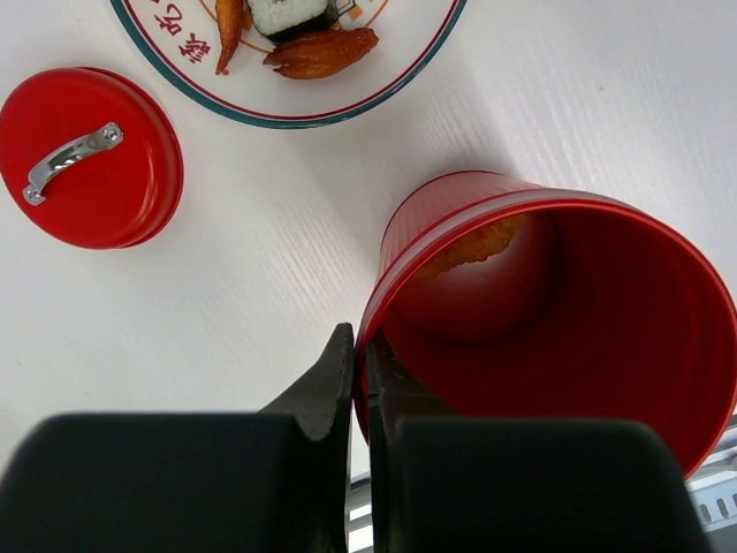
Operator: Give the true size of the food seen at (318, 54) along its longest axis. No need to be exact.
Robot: about 56 millimetres
